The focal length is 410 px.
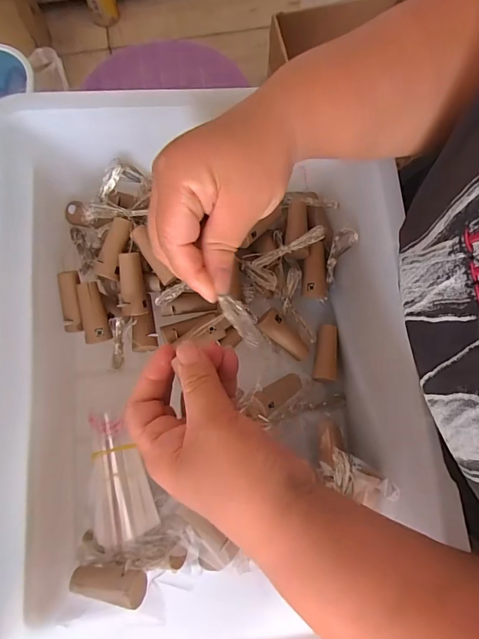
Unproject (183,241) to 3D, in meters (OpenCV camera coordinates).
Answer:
(-0.030, -0.042, 0.221)

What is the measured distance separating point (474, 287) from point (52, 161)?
313 mm

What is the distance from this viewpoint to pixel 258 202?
0.764 feet

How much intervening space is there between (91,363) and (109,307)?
0.198 feet

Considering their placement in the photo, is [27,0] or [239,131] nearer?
[239,131]

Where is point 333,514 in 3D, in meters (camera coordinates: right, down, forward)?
(0.049, 0.101, 0.211)

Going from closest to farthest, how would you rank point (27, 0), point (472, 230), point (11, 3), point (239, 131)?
point (472, 230) < point (239, 131) < point (11, 3) < point (27, 0)

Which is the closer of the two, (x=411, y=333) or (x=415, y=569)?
(x=415, y=569)

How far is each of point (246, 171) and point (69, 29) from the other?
1010 millimetres

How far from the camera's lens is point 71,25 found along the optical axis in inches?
37.27

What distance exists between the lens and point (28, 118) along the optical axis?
0.29 meters

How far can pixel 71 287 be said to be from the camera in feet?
1.09

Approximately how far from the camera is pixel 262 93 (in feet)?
0.74

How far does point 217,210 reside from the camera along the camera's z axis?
0.23m

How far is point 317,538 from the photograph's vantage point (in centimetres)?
19.2

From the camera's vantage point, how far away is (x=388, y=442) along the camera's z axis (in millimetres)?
294

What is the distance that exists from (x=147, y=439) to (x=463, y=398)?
16.5 centimetres

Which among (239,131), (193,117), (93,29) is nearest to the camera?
(239,131)

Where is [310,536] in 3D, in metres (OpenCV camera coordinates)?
(0.033, 0.102, 0.192)

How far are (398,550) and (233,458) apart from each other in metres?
0.10

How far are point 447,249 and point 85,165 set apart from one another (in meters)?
0.28

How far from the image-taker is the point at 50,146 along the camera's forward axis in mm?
315

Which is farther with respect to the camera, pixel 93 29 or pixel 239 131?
pixel 93 29
